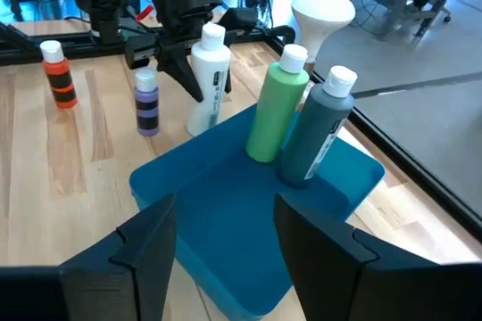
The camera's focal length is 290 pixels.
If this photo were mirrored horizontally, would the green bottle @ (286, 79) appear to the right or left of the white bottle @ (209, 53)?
Left.

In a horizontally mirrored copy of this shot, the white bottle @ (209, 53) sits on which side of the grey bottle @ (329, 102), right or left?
Right.

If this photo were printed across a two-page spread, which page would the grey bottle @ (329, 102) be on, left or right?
Right.

